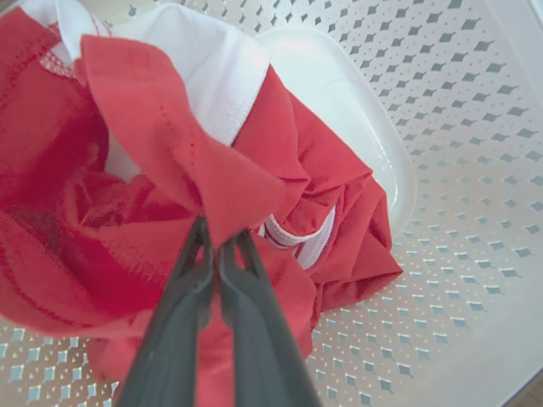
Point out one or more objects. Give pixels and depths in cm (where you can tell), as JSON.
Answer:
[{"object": "basket", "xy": [477, 152], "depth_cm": 20.8}, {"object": "clothing", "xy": [38, 174]}]

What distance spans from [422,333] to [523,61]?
134mm

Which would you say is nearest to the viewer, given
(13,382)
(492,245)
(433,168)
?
(13,382)

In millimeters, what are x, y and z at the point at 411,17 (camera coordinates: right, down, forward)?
(72, -96, 194)

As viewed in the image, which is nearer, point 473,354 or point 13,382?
point 13,382

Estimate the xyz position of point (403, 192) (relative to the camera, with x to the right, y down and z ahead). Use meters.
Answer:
(0.088, -0.007, 0.255)

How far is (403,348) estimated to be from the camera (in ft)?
0.606

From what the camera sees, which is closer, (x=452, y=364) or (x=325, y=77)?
(x=452, y=364)

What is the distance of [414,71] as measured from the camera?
213 millimetres

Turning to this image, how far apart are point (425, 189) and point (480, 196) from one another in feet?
0.116

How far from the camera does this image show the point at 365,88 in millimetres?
242

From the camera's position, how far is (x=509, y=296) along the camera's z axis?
17.6cm

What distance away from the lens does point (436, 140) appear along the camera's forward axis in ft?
0.740

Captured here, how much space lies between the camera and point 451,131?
216 mm

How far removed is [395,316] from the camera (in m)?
0.203

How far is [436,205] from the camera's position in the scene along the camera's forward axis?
233 millimetres

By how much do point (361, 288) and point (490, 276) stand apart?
64 mm

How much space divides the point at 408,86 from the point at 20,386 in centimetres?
25.8
